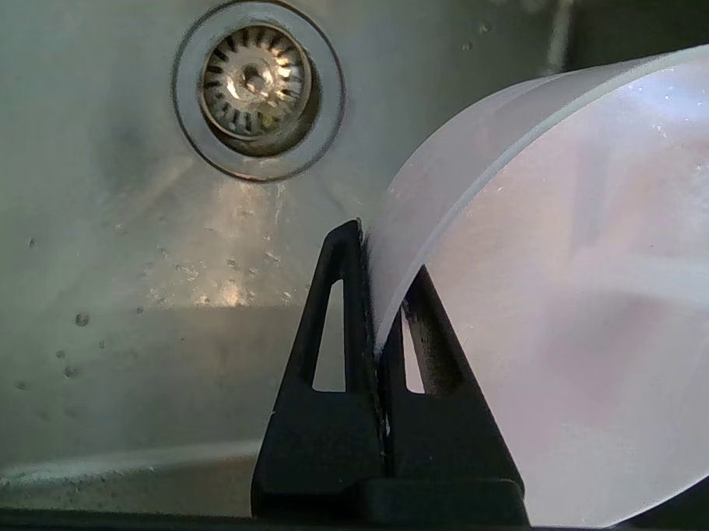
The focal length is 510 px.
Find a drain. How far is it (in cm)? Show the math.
Pixel: (257, 78)
Endpoints: (174, 90), (342, 90)
Size in pixels = 342 - 174 = 168 px
True size: about 11.7 cm
Distance from the camera = focal length * true size / size in pixels = 510 * 11.7 / 168 = 35.5 cm
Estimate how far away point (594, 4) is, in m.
0.365
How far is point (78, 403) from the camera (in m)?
0.353
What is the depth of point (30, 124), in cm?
30.0
